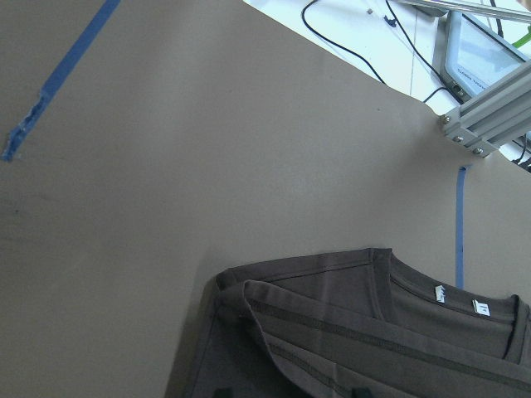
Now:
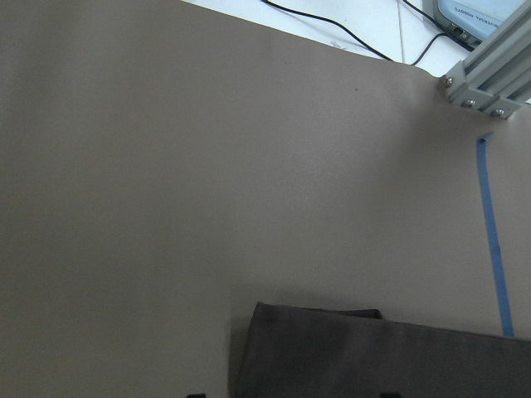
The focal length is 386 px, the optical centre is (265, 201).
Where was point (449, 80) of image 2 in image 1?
[447, 119]
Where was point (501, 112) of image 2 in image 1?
[481, 151]
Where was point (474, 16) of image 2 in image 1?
[471, 79]
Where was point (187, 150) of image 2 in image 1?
[255, 122]
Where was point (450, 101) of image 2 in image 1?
[445, 134]
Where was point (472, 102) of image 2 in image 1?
[461, 138]
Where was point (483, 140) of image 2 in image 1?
[464, 169]
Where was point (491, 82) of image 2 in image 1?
[477, 126]
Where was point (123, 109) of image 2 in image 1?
[214, 81]
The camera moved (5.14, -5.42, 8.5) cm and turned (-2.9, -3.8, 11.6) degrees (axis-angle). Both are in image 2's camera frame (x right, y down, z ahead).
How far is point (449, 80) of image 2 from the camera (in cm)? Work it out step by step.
Match in image 1: (447, 119)
Lens distortion: small
With the camera's turn undone = (447, 119) rotated by (2.9, 3.8, -11.6) degrees = (459, 56)
Shift in y = 56 − 80 = -24 px
Pixels from centre = 56 − 201 = -145 px
Depth = (focal length × move down − pixels from centre × move ahead) / shift = (386 × (-5.42) − (-145) × 8.5) / (-24) = (-2092.12 − (-1232.5)) / (-24) = -859.62 / (-24) = 35.8 cm
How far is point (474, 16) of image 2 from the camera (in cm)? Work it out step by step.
Match in image 1: (471, 79)
Lens distortion: small
With the camera's turn undone = (471, 79) rotated by (2.9, 3.8, -11.6) degrees = (477, 8)
Shift in y = 8 − 16 = -8 px, too small to triangulate
Depth ≈ 57.4 cm
